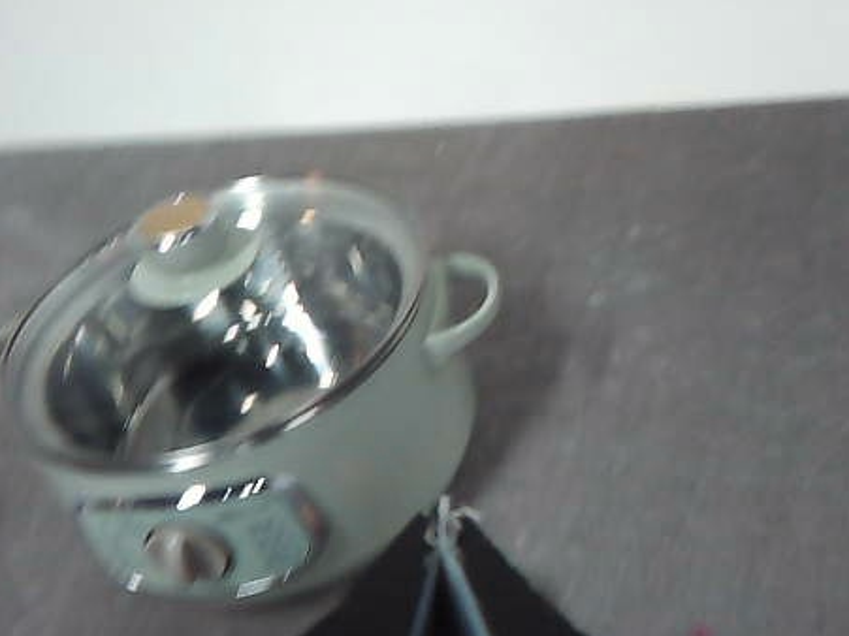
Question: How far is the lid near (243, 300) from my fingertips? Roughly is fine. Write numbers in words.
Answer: four hundred thirty-one millimetres

